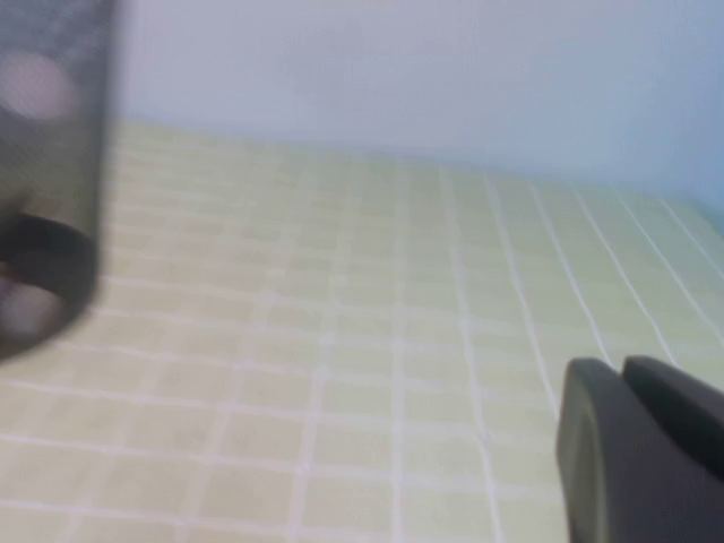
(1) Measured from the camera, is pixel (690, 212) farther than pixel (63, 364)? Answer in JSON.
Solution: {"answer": true}
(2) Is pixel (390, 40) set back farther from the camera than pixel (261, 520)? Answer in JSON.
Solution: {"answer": true}
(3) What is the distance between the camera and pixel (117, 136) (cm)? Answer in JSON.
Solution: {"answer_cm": 74.3}
